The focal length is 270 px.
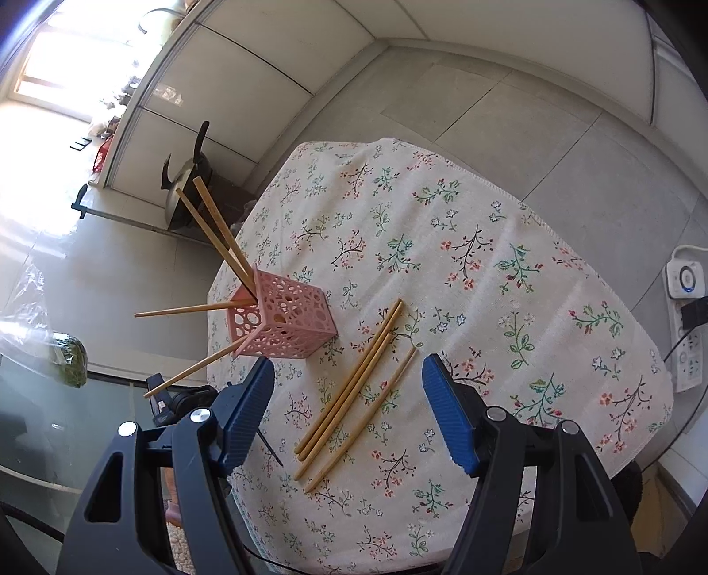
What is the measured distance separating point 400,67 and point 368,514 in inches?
49.33

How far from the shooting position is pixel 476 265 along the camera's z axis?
22.3 centimetres

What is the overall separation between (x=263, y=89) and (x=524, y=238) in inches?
44.77

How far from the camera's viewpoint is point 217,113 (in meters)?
0.839

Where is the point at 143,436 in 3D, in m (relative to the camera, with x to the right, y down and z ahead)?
(-0.070, 0.049, 0.063)

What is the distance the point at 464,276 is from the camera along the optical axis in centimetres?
22.8

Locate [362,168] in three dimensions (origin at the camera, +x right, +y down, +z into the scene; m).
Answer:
(0.018, -0.176, 0.358)

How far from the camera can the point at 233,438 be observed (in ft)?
0.237

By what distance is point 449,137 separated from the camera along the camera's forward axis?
0.578 metres

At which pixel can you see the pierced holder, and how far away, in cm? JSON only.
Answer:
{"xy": [283, 318], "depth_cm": 26.4}

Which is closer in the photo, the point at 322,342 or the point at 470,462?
the point at 470,462

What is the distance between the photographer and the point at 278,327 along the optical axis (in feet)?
0.843

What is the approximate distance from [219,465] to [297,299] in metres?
0.241

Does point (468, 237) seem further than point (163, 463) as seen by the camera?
Yes

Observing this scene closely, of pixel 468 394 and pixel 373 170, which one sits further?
pixel 373 170

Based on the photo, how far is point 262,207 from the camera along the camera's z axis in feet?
1.649

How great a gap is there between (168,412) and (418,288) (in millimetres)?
339

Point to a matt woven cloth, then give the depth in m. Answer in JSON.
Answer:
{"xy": [443, 274], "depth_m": 0.243}

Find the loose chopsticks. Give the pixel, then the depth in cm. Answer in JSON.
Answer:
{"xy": [355, 390], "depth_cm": 27.2}

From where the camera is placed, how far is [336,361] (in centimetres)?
30.4
